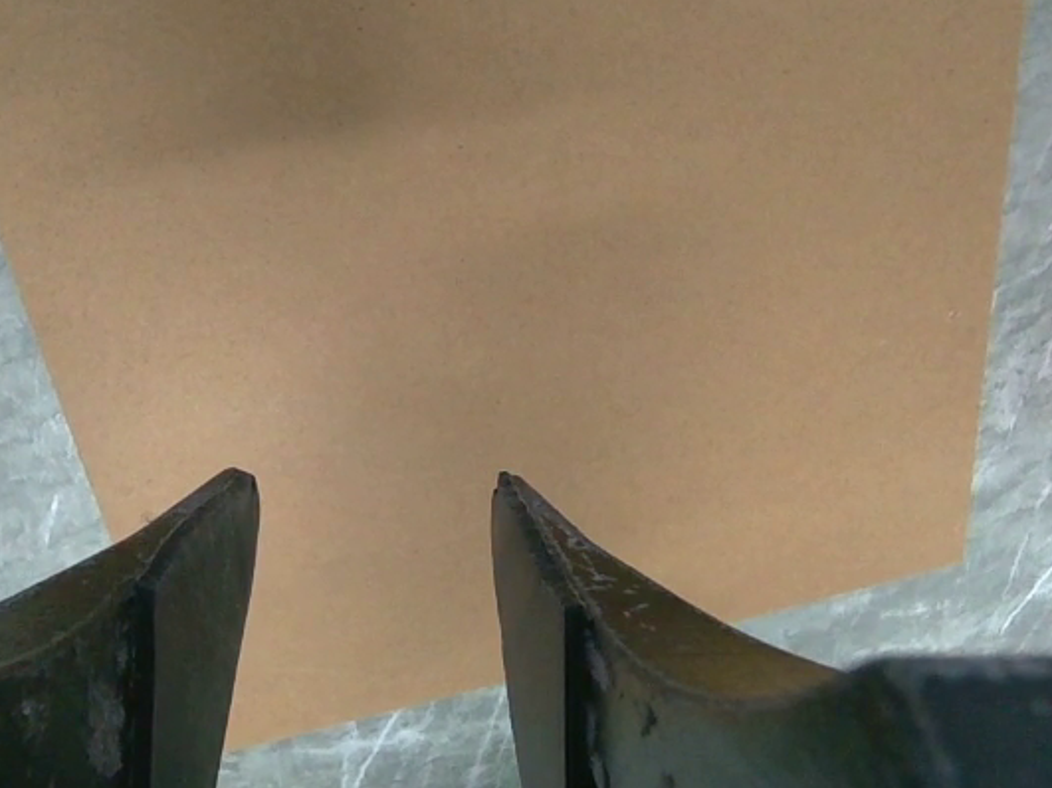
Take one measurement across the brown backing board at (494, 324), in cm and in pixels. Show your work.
True span ≈ 31.1 cm
Endpoints: (34, 324), (985, 324)
Span in the image = 985 - 34 = 951 px
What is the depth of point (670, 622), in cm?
8.3
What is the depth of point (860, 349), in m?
0.289
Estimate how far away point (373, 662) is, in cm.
31.1
